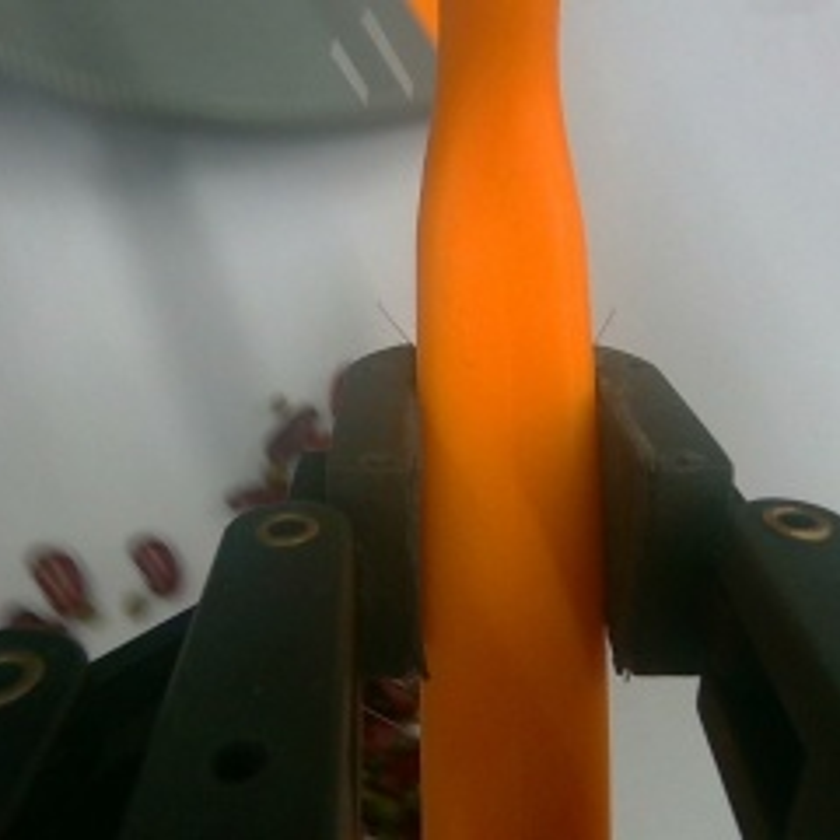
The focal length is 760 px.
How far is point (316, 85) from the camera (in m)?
0.219
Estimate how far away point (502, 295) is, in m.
0.082
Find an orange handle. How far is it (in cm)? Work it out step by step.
Pixel: (516, 782)
Edge pixels: (425, 421), (593, 418)
Size in pixels = sqrt((593 - 425)**2 + (421 - 418)**2) = 168 px
Actual size ~ 1.9 cm
Distance = focal length * actual size / size in pixels = 760 * 1.9 / 168 = 8.6 cm
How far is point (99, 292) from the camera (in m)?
0.193
